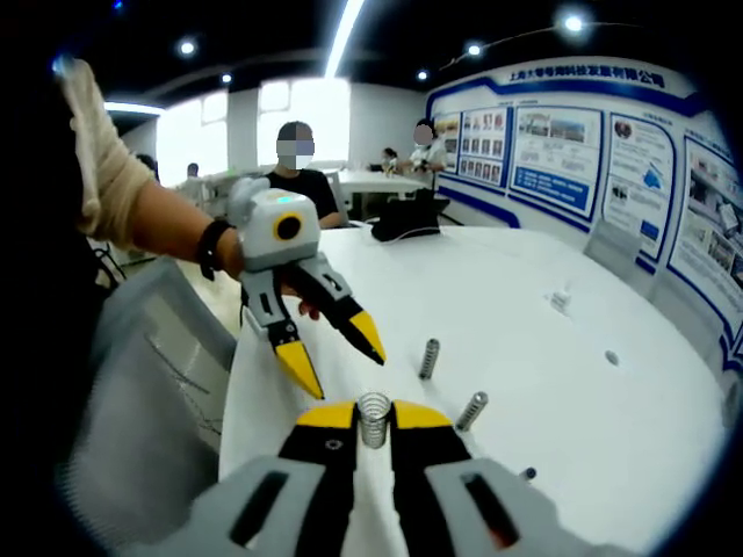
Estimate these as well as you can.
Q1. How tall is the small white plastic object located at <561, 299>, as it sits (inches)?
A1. 1.6 inches

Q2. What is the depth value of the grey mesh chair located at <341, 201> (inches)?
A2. 54.7 inches

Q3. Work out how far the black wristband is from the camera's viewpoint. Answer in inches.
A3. 9.2 inches

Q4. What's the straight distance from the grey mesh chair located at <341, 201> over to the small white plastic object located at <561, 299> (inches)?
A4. 50.1 inches

